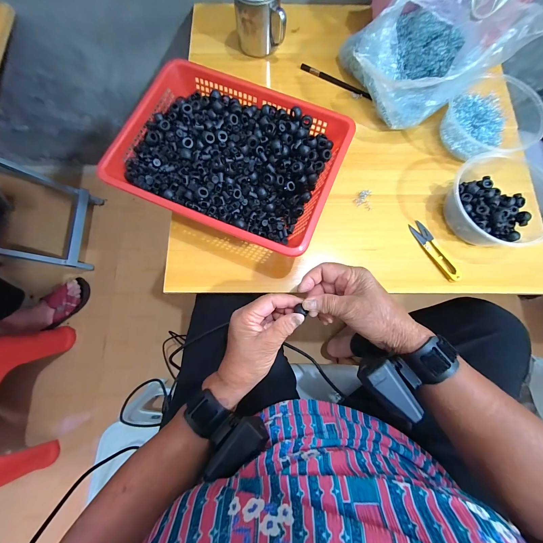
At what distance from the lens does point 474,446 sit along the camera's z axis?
22.5 centimetres

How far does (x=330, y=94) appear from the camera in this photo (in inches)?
17.27

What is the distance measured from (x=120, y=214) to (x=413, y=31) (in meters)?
1.030

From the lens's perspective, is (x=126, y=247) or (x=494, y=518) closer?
(x=494, y=518)

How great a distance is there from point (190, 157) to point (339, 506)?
400mm

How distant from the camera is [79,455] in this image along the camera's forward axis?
74.6 cm

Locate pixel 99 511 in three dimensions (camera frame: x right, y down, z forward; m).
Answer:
(-0.162, 0.226, 0.225)

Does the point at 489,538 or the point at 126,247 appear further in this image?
the point at 126,247

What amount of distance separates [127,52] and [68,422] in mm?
1068

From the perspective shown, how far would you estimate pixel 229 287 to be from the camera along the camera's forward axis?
1.189ft

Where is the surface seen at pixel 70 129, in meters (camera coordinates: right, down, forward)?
(-0.681, -0.481, 0.810)

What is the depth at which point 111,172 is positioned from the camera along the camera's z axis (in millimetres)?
334

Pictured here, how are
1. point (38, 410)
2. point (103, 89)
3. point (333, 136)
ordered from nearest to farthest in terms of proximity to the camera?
point (333, 136), point (103, 89), point (38, 410)

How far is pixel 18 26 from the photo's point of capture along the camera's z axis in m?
0.542

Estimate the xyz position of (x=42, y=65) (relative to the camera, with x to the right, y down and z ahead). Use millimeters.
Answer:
(-594, -535, 622)

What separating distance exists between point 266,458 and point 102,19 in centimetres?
86.5

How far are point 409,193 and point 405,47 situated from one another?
259 mm

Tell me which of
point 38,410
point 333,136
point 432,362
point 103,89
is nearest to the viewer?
point 432,362

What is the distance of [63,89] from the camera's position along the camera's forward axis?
2.242 feet

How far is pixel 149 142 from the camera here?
33.2cm

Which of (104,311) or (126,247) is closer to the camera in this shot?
(104,311)

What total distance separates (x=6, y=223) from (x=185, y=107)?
1027mm

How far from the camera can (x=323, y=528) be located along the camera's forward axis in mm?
167
